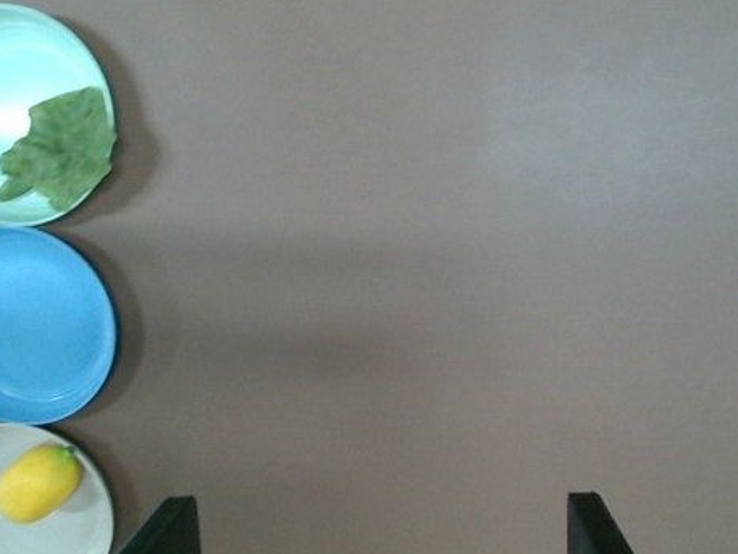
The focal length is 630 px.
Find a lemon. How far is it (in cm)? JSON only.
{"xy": [41, 478], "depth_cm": 59.3}
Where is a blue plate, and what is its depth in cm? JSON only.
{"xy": [15, 309], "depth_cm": 62.2}
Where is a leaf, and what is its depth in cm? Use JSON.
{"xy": [62, 159], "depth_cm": 58.1}
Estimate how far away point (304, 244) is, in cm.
59.3
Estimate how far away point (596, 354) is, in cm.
58.4
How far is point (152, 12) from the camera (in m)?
0.574
